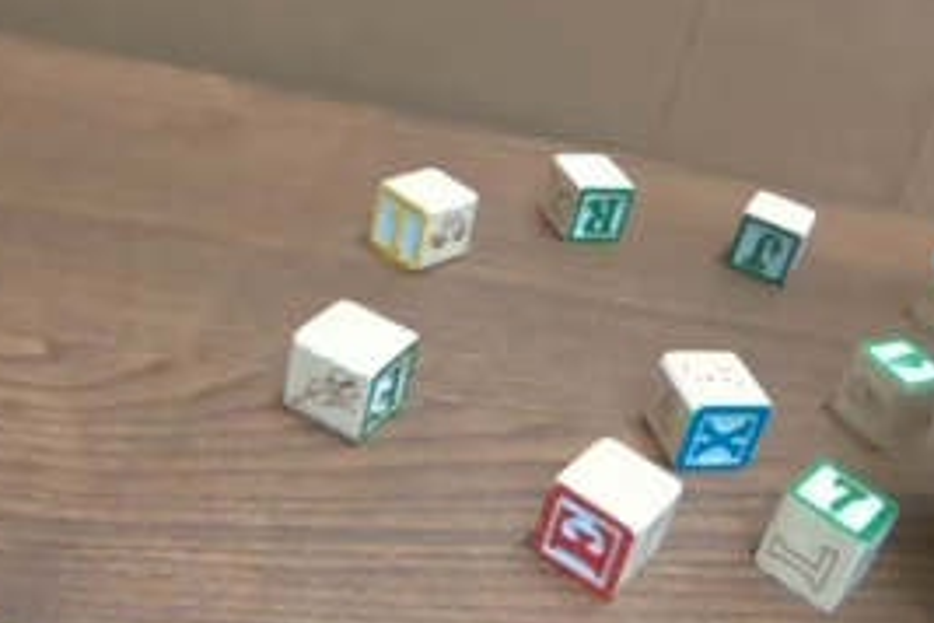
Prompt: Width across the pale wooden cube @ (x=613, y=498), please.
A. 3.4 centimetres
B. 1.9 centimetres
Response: A

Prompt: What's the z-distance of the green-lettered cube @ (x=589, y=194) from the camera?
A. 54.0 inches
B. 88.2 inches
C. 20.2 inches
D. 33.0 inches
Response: C

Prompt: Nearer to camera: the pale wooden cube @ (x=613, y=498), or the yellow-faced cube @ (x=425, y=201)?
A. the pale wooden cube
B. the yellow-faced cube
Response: A

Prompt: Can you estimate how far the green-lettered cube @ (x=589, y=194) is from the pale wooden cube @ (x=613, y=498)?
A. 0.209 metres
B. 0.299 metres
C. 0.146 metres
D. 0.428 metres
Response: A

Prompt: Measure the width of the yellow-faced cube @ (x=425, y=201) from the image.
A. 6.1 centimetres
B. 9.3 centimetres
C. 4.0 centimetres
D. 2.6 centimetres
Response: C

